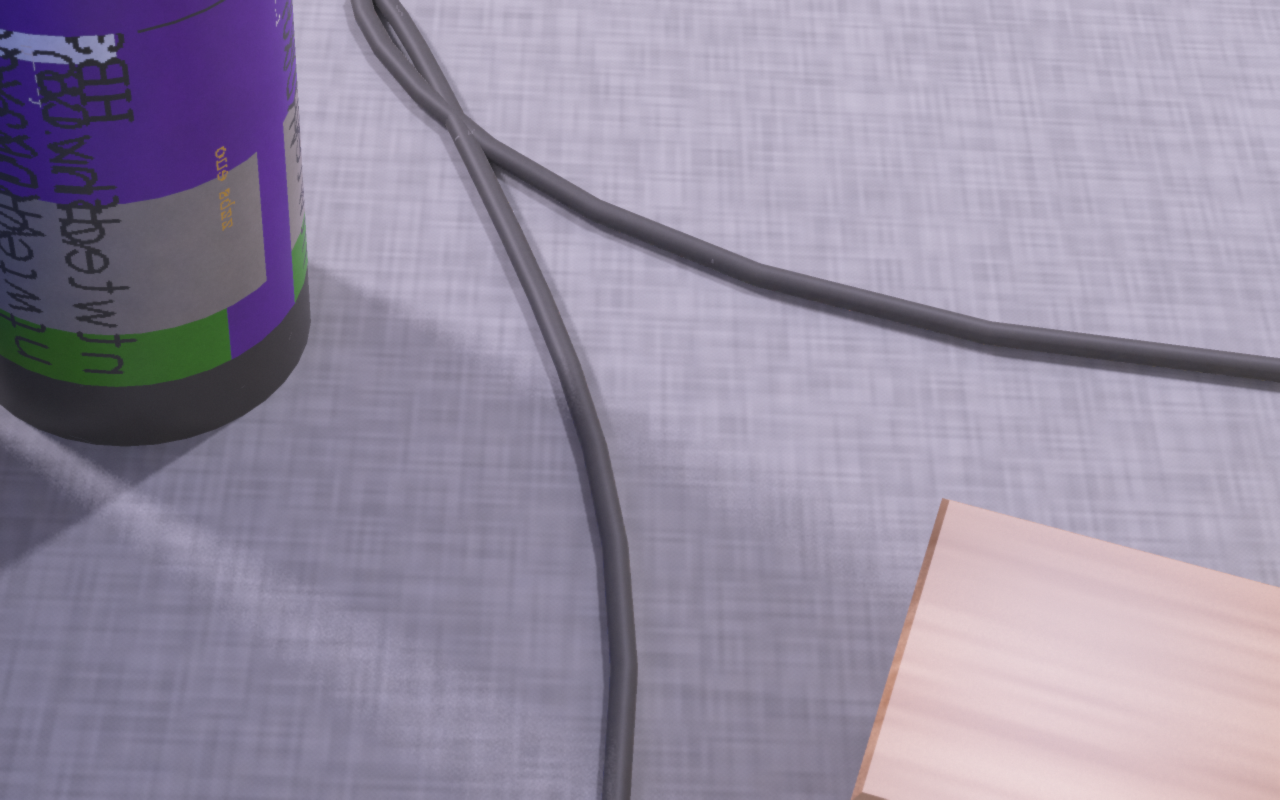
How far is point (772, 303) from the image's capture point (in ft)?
1.49

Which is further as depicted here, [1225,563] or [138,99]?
[1225,563]

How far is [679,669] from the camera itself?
0.40m

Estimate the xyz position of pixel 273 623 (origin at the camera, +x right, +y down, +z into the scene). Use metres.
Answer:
(-0.059, 0.036, 0.397)

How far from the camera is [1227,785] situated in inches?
12.53

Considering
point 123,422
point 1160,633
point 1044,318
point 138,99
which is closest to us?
point 1160,633

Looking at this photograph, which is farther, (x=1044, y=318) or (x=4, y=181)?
(x=1044, y=318)

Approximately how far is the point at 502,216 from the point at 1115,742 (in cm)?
18.3

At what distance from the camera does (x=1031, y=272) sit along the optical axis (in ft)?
1.52

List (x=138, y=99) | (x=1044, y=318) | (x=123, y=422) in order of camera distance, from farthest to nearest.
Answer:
(x=1044, y=318) > (x=123, y=422) > (x=138, y=99)

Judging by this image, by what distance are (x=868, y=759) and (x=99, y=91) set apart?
151 mm

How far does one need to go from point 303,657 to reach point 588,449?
2.47 inches

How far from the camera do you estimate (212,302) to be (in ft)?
1.33

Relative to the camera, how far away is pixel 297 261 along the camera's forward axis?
42.3cm

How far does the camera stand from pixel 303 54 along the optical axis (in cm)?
49.7

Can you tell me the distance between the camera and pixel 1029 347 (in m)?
0.45

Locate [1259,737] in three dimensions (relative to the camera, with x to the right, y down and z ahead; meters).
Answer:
(0.082, 0.045, 0.324)

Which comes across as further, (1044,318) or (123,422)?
(1044,318)

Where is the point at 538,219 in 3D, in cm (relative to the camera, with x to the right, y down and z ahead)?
(-1.9, -3.4, 46.7)

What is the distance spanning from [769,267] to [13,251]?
0.14 meters

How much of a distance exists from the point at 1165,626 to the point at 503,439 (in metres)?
0.14

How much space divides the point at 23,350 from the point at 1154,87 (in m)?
0.24

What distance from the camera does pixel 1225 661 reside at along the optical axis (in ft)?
1.09
